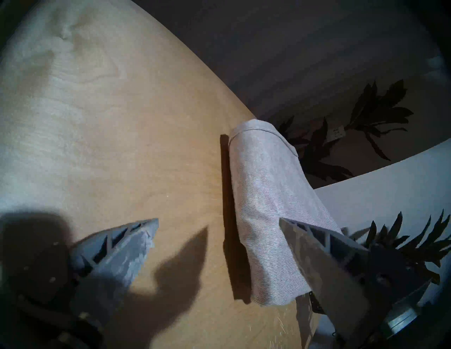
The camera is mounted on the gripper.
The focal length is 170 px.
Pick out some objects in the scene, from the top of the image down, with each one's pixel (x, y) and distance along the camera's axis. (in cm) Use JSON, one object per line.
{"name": "dark leafy plant", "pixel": [371, 110], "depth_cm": 92.5}
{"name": "dark leafy plant", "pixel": [316, 148], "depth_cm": 113.8}
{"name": "folded striped cloth", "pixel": [270, 183], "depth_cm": 19.6}

